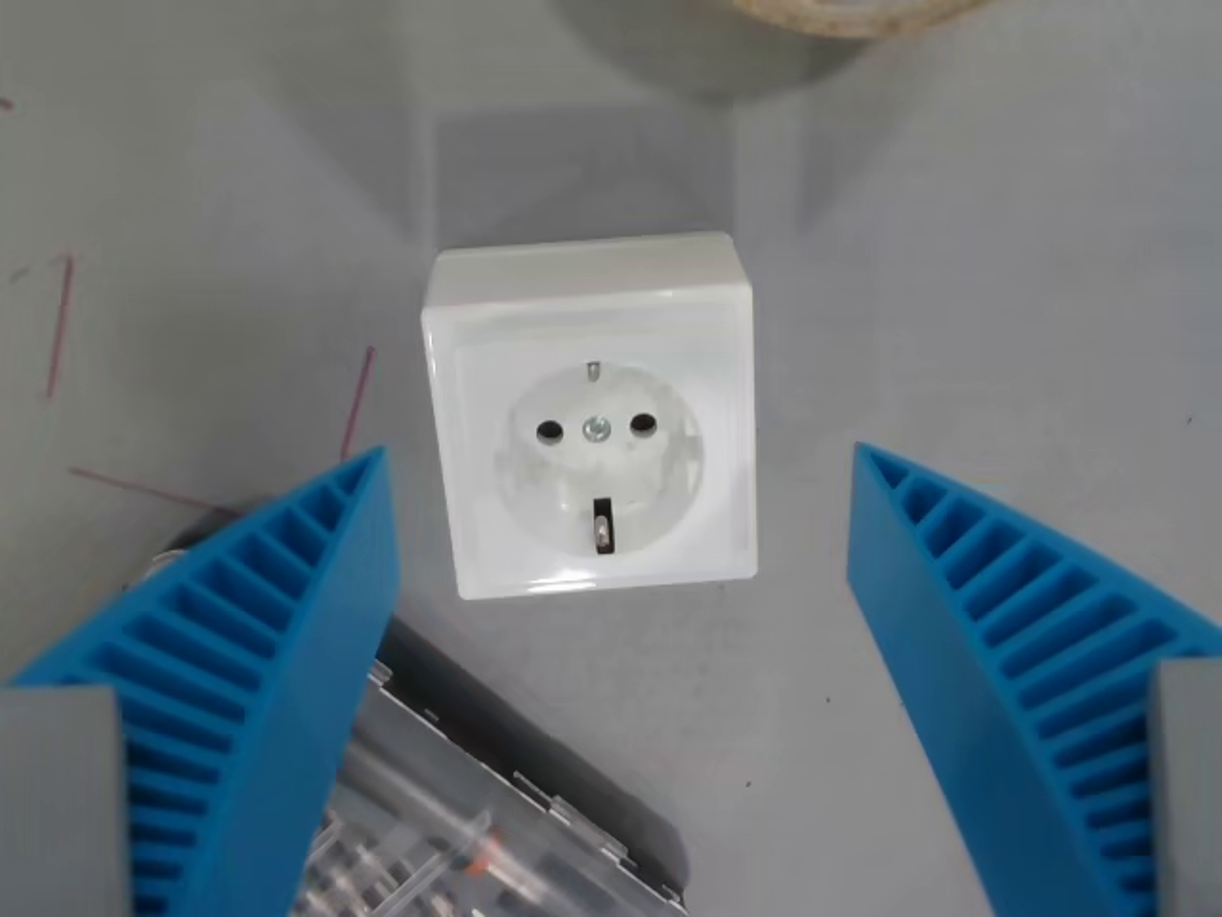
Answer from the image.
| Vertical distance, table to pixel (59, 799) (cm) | 18 |
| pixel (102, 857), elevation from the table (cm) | 18 |
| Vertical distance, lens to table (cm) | 25 |
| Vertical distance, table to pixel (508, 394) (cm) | 5 |
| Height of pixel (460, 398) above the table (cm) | 5 |
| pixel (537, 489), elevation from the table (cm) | 4 |
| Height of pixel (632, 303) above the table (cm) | 5 |
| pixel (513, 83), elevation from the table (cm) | 0 |
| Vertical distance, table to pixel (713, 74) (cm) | 0 |
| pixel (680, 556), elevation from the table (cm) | 5 |
